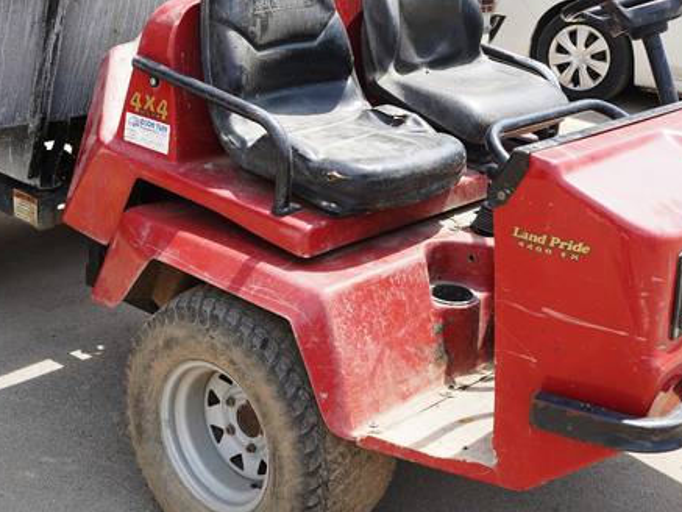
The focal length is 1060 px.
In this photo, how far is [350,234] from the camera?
2792 mm

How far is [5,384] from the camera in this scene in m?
3.69

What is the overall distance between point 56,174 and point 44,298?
750 millimetres

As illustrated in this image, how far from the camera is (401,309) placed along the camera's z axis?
2673mm

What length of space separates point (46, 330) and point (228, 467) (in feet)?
4.92

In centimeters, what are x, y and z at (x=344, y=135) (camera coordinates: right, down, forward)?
(1, -35, 307)

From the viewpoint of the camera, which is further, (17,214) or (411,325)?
(17,214)

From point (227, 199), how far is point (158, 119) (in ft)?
1.33

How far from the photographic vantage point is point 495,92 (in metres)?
3.59

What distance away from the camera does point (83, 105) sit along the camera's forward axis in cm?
384

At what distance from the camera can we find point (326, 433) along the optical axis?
2.51 meters

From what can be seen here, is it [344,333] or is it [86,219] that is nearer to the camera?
[344,333]

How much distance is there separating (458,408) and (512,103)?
4.21 ft

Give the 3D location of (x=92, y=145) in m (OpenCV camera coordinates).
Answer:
(-0.76, -0.33, 3.18)

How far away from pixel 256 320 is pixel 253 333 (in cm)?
4

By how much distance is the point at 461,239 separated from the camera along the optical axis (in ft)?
9.68

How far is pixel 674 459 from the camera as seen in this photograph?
11.3 feet

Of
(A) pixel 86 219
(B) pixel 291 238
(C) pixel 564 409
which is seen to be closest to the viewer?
(C) pixel 564 409

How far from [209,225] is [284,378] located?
1.97 feet

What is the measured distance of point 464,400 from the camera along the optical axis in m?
2.70

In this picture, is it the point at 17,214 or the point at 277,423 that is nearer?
the point at 277,423

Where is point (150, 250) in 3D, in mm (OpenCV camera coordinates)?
(-522, -15, 2884)

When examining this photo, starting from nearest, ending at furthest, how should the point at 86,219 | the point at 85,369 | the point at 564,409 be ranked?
the point at 564,409 < the point at 86,219 < the point at 85,369
